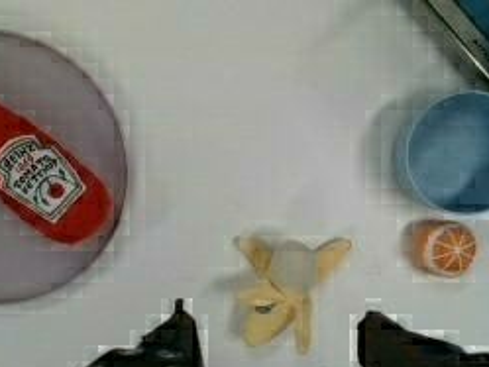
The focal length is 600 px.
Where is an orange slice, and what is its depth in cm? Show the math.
Location: (446, 246)
Edges: (443, 220), (443, 275)
Span in pixels = 275 − 220 = 55 px
Physical span ≈ 4.9 cm
Distance from the camera = focal length × physical span / span in pixels = 600 × 4.9 / 55 = 53.5 cm
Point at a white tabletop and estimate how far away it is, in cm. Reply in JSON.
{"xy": [179, 126], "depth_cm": 55.6}
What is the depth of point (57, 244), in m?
0.547
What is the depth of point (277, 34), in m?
0.558
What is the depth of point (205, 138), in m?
0.557
